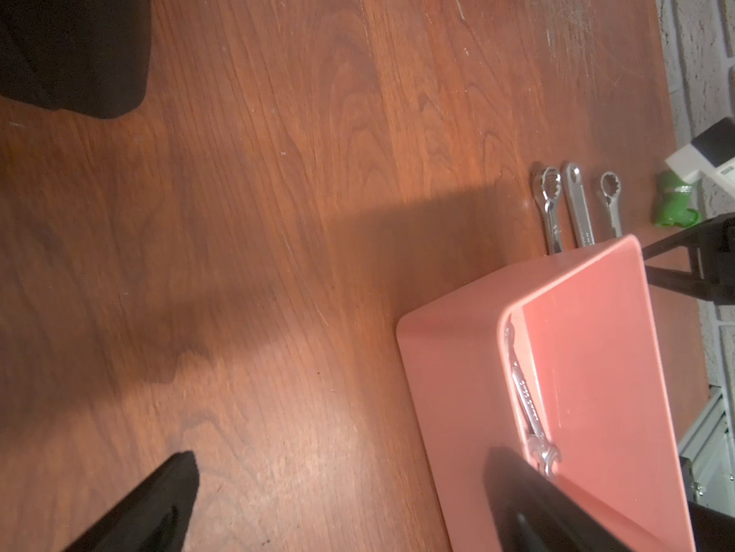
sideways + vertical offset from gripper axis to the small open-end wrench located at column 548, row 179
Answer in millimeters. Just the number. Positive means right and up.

[197, 34]

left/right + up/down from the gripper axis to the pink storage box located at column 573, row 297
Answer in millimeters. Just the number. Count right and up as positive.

[174, -31]

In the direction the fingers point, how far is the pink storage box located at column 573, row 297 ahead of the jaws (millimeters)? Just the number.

143

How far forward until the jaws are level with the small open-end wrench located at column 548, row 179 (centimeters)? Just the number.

24.5

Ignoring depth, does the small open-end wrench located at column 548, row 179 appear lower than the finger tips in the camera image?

no

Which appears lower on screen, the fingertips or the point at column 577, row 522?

the point at column 577, row 522

